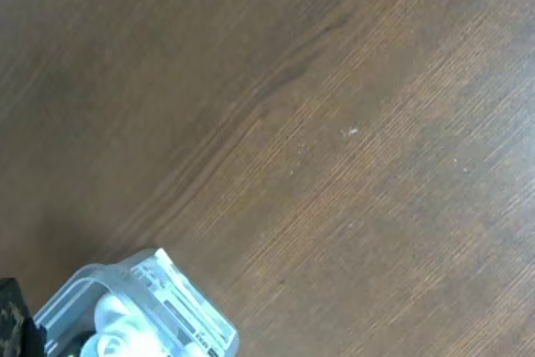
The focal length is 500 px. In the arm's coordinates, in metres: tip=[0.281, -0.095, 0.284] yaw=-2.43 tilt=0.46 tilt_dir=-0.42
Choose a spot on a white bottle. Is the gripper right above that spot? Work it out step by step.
White bottle: at (122, 354)
Where the gripper would land: (342, 164)
Gap right in the picture: about -0.150 m
Gap up in the picture: about -0.134 m
Picture right, in the arm's axes = (cos(yaw), sin(yaw)) = (cos(-2.43), sin(-2.43)) = (-0.757, -0.653)
Picture up, in the arm's axes = (-sin(yaw), cos(yaw)) = (0.653, -0.757)
Move = gap right * picture right + gap up * picture up = -0.150 * (-0.757, -0.653) + (-0.134) * (0.653, -0.757) = (0.026, 0.199) m
Target = tip + move = (0.281, -0.095) + (0.026, 0.199) = (0.307, 0.104) m
Length of the move = sqrt(0.026^2 + 0.199^2) = 0.201 m
Lined up (within 0.02 m)? 0.201 >= 0.02, so no
